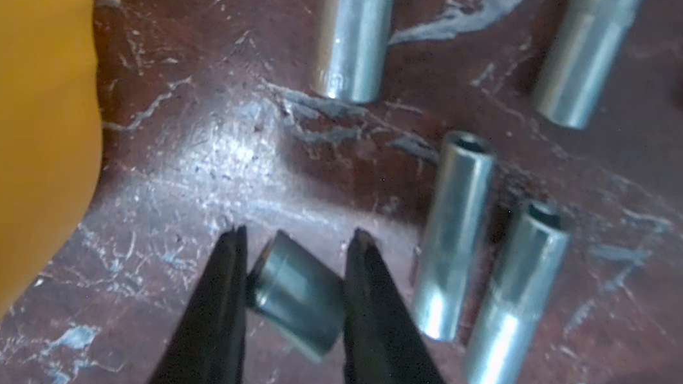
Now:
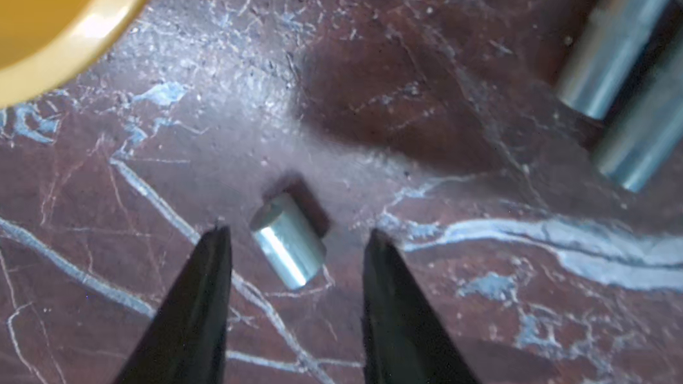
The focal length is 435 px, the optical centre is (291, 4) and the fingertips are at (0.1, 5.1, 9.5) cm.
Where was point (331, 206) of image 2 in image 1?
out of view
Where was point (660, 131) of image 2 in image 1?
[506, 343]
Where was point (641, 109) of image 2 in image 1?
[487, 324]
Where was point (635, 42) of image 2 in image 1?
[461, 267]
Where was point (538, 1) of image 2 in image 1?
[382, 219]
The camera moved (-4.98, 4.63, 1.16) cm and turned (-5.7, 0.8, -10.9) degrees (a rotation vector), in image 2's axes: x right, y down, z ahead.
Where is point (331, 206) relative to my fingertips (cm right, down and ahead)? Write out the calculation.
Match in image 1: out of view, so can't triangulate
Depth ≈ 13.6 cm
Right of the camera ≈ 1.3 cm
Down from the camera ≈ 5.9 cm
From the fingertips = (right, down, depth) - fingertips = (1.3, 5.9, 13.6) - (0.1, 5.1, 9.5) = (1.2, 0.8, 4.1) cm
Between the fingers? no
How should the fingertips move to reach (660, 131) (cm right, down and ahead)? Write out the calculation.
Match in image 1: (506, 343)
Lens distortion: small
Without the rotation = (506, 343) rotated by (5.7, -0.8, 10.9) degrees = (425, 307)
Shift in x = 425 - 660 = -235 px
Pixels from centre = 425 - 291 = 134 px
Depth = (focal length * move right - pixels from centre * move ahead) / shift = (435 * (-4.98) - 134 * 1.16) / (-235) = (-2166.3 - 155.44) / (-235) = -2321.74 / (-235) = 9.9 cm
Right of the camera ≈ 8.4 cm
Down from the camera ≈ 2.7 cm
From the fingertips = (right, down, depth) - fingertips = (8.4, 2.7, 9.9) - (0.1, 5.1, 9.5) = (8.3, -2.4, 0.4) cm
Between the fingers? no
